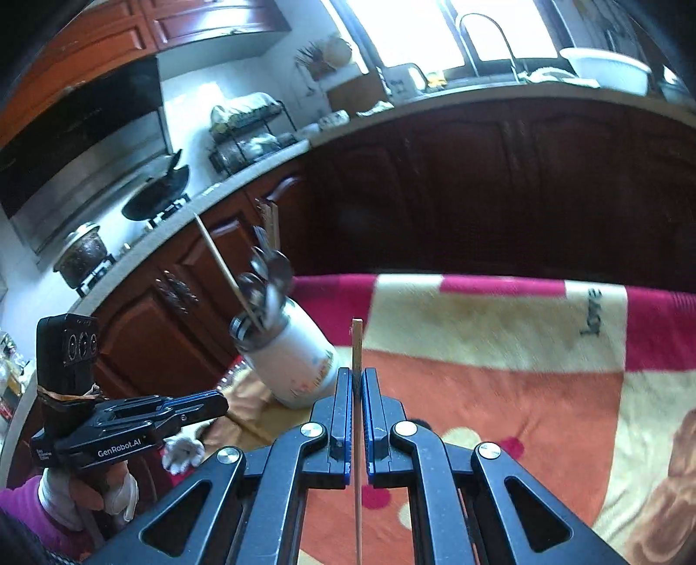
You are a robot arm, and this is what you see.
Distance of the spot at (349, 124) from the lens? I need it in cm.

Around 83.8 cm.

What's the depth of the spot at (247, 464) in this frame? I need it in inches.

Around 2.7 in.

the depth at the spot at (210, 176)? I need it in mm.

Around 1179 mm.

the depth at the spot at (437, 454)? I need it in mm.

Around 67 mm.

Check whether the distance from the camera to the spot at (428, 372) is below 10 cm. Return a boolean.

False

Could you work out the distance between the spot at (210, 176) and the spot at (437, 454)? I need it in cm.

Around 155.2 cm.

